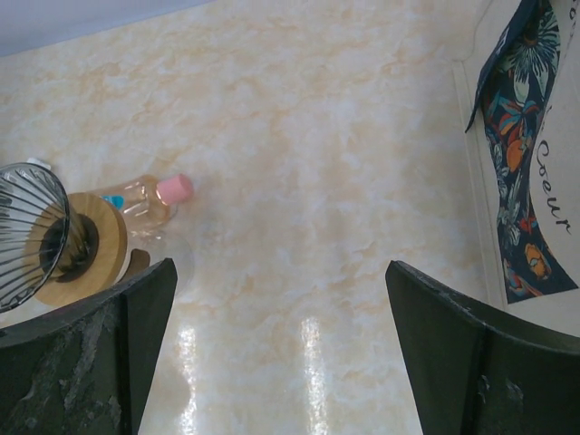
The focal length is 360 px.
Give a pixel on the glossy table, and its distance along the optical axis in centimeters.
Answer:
(308, 272), 39.6 centimeters

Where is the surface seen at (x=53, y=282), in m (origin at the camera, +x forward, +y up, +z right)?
(0.297, -0.052, -0.200)

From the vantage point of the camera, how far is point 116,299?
0.099 m

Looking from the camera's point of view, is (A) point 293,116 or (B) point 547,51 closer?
(B) point 547,51

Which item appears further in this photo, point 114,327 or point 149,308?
point 149,308

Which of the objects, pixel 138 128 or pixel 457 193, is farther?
pixel 138 128

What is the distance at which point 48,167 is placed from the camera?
1.703 feet

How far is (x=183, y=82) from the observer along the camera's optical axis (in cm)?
50.5

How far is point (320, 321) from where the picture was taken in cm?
38.0

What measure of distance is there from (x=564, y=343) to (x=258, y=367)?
0.352 m

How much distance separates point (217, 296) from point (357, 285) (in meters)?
0.161

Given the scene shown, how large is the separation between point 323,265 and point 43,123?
0.494 meters

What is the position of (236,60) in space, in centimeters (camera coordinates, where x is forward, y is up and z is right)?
(49.2, 22.3, -7.4)

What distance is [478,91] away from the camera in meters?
0.356

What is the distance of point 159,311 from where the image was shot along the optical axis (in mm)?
131

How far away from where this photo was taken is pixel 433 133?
0.402m

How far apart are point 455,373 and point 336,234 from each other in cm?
31.0

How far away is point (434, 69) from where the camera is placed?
42.1cm
